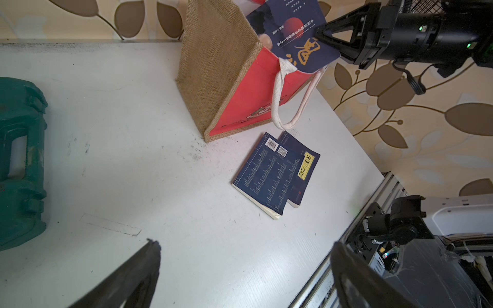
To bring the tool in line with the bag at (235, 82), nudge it left.
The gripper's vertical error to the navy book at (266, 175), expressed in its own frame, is 0.149 metres down.
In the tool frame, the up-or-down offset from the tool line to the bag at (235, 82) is 0.056 metres up.
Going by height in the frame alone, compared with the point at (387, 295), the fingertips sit higher.
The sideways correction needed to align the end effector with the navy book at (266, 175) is 0.050 metres to the right.
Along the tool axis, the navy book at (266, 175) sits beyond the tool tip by 0.291 metres.
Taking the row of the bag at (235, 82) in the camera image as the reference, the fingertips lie below it.
